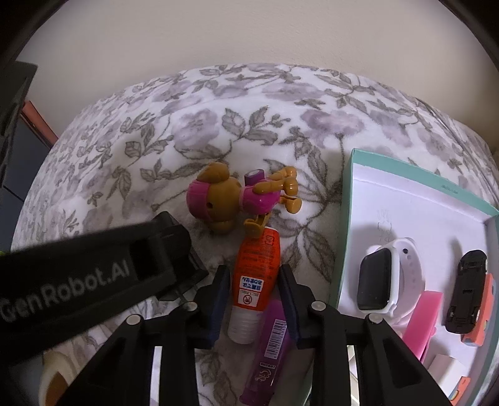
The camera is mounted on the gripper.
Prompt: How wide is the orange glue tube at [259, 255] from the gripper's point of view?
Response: 25 mm

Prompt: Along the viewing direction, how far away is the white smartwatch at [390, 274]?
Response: 83 mm

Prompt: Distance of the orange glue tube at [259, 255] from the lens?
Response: 114 mm

